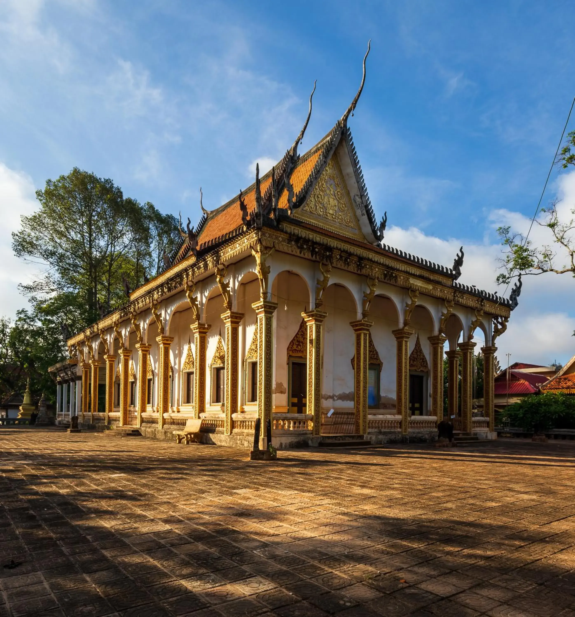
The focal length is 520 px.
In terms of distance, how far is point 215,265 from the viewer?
14438mm

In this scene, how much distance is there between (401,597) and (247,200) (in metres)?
19.1

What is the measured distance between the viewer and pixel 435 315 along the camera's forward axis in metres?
18.2

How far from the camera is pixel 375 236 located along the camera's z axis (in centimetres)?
1930

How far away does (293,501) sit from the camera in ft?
19.2

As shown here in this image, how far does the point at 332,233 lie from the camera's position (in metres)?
15.1

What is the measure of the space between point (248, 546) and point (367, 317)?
12544mm

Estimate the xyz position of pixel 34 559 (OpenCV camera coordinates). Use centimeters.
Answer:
(-182, 182, 376)

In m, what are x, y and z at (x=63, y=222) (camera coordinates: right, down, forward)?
(-13.96, -5.40, 32.59)

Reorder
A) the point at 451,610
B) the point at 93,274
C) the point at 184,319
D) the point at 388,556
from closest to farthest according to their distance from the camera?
the point at 451,610
the point at 388,556
the point at 184,319
the point at 93,274

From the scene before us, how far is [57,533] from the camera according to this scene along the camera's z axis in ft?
14.7

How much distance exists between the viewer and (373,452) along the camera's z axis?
12242 millimetres

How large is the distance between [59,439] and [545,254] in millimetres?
18150

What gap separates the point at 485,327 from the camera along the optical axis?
67.6ft

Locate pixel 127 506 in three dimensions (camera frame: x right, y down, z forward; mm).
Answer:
(-1695, 2107, 5547)

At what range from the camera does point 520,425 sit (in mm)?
23406

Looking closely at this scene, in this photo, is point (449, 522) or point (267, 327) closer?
point (449, 522)

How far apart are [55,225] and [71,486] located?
29.2 m

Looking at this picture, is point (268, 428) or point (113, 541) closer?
point (113, 541)

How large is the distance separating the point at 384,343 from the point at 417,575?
15007 mm

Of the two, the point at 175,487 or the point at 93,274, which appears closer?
the point at 175,487

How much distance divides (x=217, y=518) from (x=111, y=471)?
13.3 ft

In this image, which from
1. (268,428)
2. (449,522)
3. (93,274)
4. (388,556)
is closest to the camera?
(388,556)
